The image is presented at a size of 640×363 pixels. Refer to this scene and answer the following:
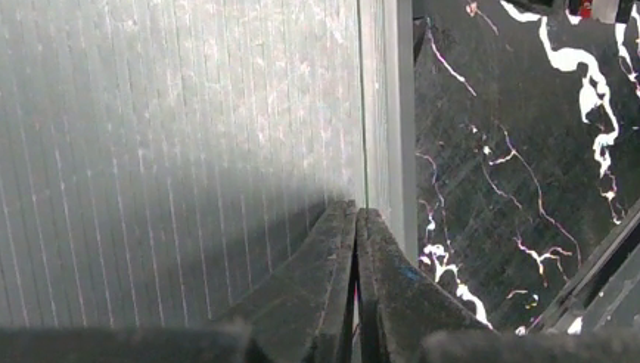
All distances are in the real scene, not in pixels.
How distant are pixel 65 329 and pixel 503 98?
281mm

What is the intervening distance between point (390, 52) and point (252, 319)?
0.086 metres

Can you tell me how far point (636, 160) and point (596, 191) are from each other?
3.4cm

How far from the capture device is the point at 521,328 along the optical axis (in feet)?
1.101

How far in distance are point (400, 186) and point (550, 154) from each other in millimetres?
185

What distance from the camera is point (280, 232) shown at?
0.482 feet

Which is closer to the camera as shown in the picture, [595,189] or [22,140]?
[22,140]

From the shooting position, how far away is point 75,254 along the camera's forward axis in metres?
0.127

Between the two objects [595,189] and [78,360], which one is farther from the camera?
[595,189]

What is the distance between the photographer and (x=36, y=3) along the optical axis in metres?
0.113

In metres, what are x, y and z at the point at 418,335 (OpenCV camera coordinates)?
(0.012, 0.018, 0.075)

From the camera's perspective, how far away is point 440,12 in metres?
0.267

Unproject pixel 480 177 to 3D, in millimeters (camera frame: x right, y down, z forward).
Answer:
(76, -2, 299)

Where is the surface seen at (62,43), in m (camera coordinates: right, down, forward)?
(-0.046, -0.025, 0.117)

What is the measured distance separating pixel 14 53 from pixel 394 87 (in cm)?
8.1

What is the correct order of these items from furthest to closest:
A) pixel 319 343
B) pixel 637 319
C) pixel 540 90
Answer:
1. pixel 637 319
2. pixel 540 90
3. pixel 319 343

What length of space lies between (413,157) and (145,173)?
66 mm

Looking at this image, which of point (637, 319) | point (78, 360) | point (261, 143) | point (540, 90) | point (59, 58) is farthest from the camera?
point (637, 319)

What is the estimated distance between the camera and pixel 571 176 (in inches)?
12.83

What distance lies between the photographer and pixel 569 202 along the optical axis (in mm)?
331

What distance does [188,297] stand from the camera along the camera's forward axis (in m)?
0.140

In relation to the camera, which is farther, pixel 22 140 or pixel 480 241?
pixel 480 241

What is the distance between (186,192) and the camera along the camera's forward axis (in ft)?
0.440
